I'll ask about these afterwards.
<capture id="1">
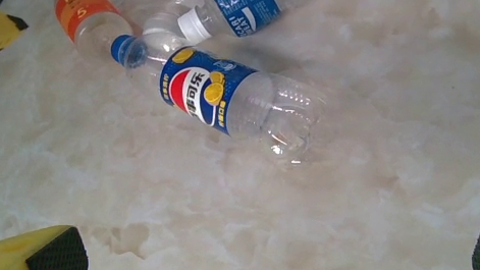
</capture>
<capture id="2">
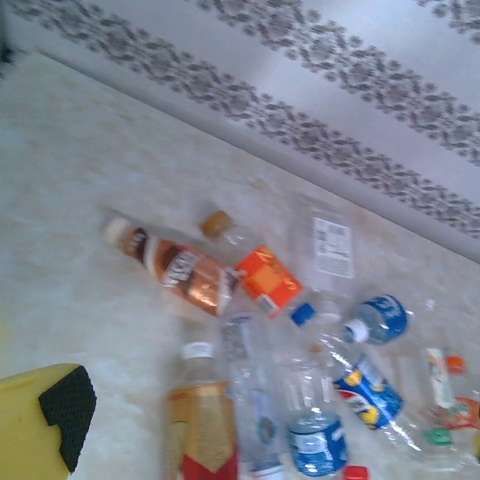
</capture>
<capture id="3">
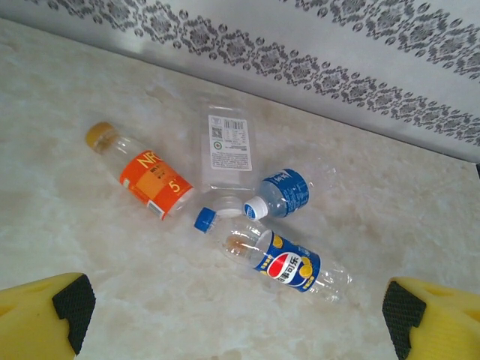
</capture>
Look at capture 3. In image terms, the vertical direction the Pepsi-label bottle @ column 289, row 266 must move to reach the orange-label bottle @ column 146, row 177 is up.
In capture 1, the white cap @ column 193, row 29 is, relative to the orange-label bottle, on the right.
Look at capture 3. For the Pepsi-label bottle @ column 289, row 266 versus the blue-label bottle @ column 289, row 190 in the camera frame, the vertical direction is down.
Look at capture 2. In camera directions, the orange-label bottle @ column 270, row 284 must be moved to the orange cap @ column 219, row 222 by 65 mm left, 76 mm up and 25 mm forward.
